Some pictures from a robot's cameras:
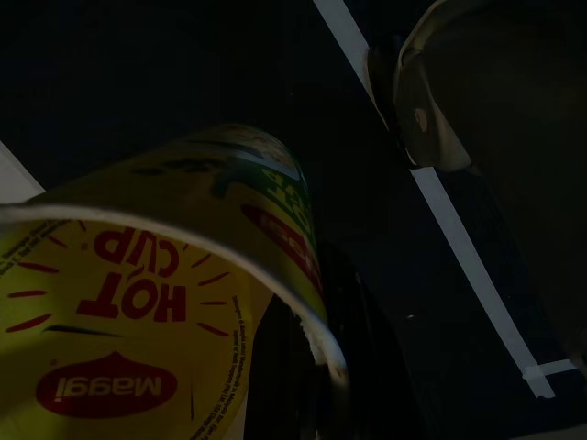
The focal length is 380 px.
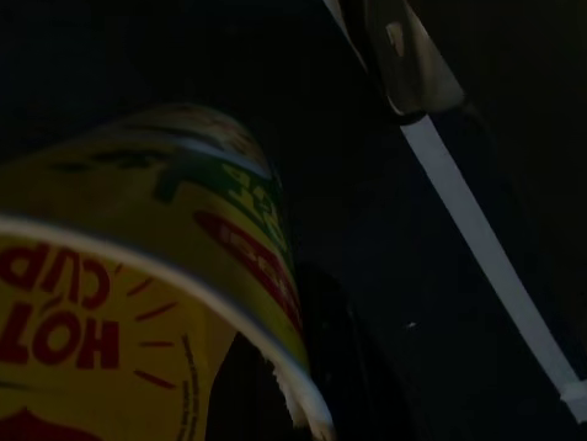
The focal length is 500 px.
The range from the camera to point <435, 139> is 0.59 m.
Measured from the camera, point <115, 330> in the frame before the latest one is 0.11 m away.
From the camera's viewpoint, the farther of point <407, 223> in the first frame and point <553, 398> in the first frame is point <553, 398> in the first frame.
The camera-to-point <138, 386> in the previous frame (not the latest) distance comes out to 0.10 m.
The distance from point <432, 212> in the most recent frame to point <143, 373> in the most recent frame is 0.56 m.
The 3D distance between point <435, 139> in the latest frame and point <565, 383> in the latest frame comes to 0.46 m.
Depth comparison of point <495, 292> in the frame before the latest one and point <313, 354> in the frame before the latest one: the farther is point <495, 292> in the frame before the latest one.
